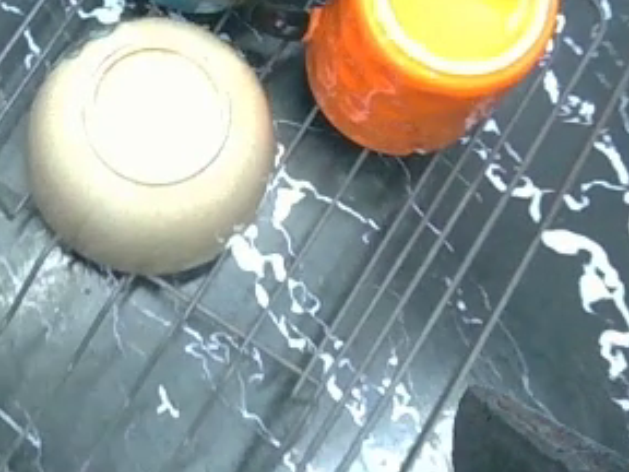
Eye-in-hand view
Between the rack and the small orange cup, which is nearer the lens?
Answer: The small orange cup
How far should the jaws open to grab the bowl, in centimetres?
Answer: About 10.1 cm
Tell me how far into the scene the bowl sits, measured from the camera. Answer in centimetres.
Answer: About 37.4 cm
